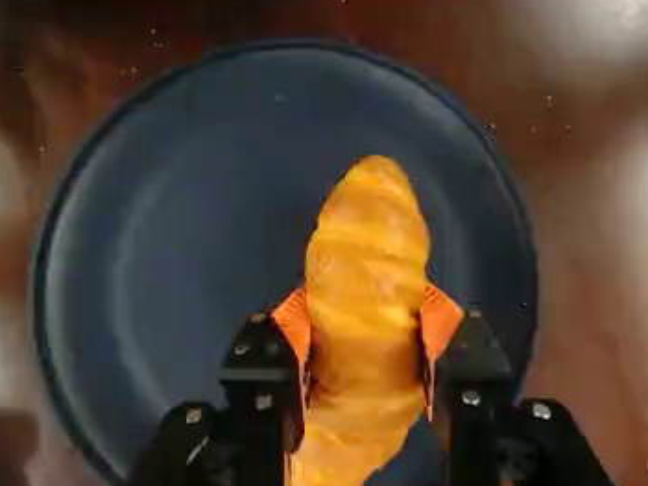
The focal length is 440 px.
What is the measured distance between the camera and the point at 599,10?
236 mm

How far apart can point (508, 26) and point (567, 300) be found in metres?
0.158

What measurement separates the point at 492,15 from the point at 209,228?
201 millimetres

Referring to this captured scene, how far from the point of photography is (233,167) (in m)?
0.244

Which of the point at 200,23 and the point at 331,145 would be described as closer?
the point at 331,145

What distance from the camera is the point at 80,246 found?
0.242 m

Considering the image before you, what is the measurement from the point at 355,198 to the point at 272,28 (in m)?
0.146

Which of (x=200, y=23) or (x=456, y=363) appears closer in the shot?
(x=456, y=363)

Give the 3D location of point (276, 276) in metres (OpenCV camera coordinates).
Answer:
(-0.025, 0.017, 0.237)

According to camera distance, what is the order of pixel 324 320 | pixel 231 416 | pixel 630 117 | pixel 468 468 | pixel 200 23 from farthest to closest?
pixel 200 23, pixel 630 117, pixel 324 320, pixel 231 416, pixel 468 468

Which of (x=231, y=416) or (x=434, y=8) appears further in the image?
(x=434, y=8)

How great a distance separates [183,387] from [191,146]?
127mm

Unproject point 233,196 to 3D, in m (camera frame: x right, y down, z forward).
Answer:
(-0.048, -0.025, 0.243)

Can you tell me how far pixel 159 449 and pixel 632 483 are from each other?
0.231m

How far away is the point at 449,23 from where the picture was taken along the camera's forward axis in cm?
24.5

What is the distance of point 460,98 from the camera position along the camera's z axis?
0.787 ft

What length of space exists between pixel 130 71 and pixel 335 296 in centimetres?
19.6

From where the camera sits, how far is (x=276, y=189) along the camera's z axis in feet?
0.792

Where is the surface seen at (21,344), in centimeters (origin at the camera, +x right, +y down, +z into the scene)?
(-16.2, 5.4, 25.3)

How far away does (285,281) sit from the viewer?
0.775ft

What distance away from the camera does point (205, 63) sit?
0.241 m

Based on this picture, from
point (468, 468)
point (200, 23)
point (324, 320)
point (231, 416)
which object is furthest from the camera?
point (200, 23)

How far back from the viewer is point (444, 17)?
0.805 ft
